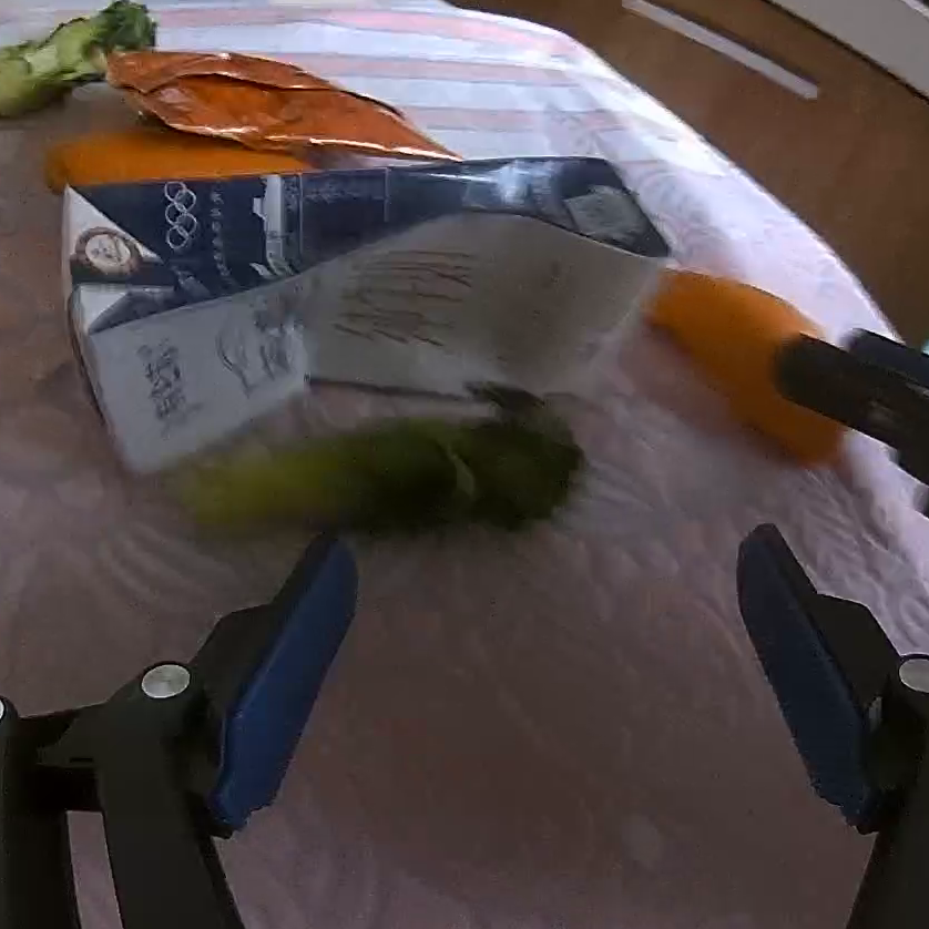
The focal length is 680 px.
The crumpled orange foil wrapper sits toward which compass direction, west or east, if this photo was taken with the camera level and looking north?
West
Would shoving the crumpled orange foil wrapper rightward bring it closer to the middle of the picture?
Yes
